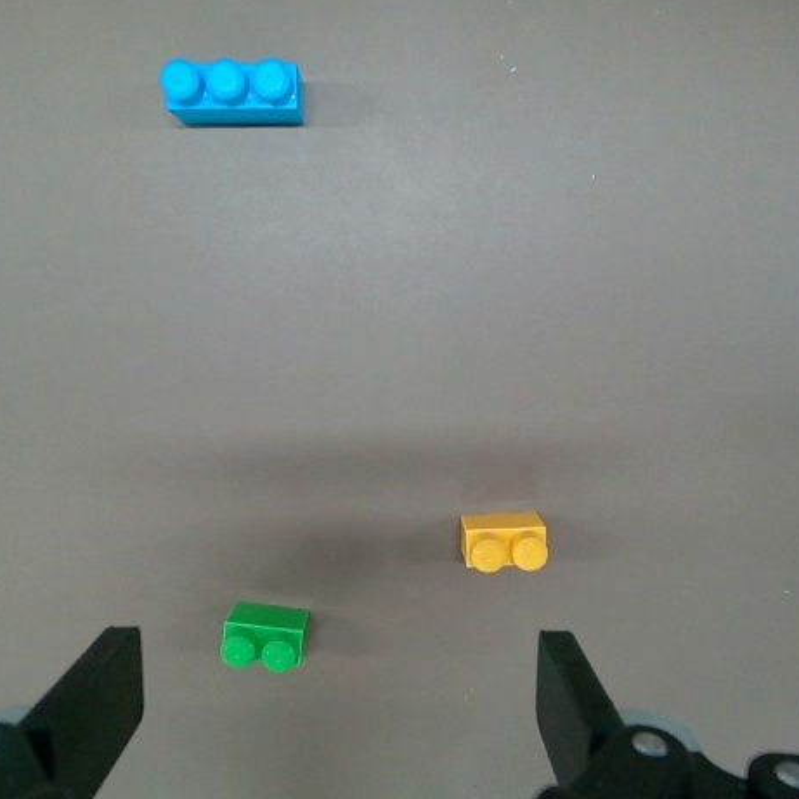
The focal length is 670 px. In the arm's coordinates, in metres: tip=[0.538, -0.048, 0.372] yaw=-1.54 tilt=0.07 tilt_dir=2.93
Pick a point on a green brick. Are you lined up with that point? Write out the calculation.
Green brick: at (259, 630)
Going straight down, the gripper lands at: (380, 394)
Gap right in the picture: about -0.099 m
Gap up in the picture: about -0.179 m
Picture right, in the arm's axes = (cos(yaw), sin(yaw)) = (cos(-1.54), sin(-1.54)) = (0.031, -1.000)
Picture up, in the arm's axes = (-sin(yaw), cos(yaw)) = (1.000, 0.031)
Move = gap right * picture right + gap up * picture up = -0.099 * (0.031, -1.000) + (-0.179) * (1.000, 0.031) = (-0.182, 0.093) m
Target = tip + move = (0.538, -0.048) + (-0.182, 0.093) = (0.356, 0.045) m
Length of the move = sqrt((-0.182)^2 + 0.093^2) = 0.204 m
Lined up (within 0.02 m)? 0.204 >= 0.02, so no
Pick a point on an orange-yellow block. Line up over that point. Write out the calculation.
Orange-yellow block: at (496, 539)
Going straight down, the gripper lands at: (380, 394)
Gap right in the picture: about 0.088 m
Gap up in the picture: about -0.107 m
Picture right, in the arm's axes = (cos(yaw), sin(yaw)) = (cos(-1.54), sin(-1.54)) = (0.031, -1.000)
Picture up, in the arm's axes = (-sin(yaw), cos(yaw)) = (1.000, 0.031)
Move = gap right * picture right + gap up * picture up = 0.088 * (0.031, -1.000) + (-0.107) * (1.000, 0.031) = (-0.104, -0.091) m
Target = tip + move = (0.538, -0.048) + (-0.104, -0.091) = (0.434, -0.139) m
Length of the move = sqrt((-0.104)^2 + (-0.091)^2) = 0.138 m
Lined up before the move (within 0.02 m)? 0.138 >= 0.02, so no
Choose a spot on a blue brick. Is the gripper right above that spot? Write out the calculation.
Blue brick: at (227, 92)
Going straight down, the gripper lands at: (380, 394)
Gap right in the picture: about -0.100 m
Gap up in the picture: about 0.222 m
Picture right, in the arm's axes = (cos(yaw), sin(yaw)) = (cos(-1.54), sin(-1.54)) = (0.031, -1.000)
Picture up, in the arm's axes = (-sin(yaw), cos(yaw)) = (1.000, 0.031)
Move = gap right * picture right + gap up * picture up = -0.100 * (0.031, -1.000) + 0.222 * (1.000, 0.031) = (0.219, 0.107) m
Target = tip + move = (0.538, -0.048) + (0.219, 0.107) = (0.757, 0.059) m
Length of the move = sqrt(0.219^2 + 0.107^2) = 0.244 m
Lined up (within 0.02 m)? 0.244 >= 0.02, so no
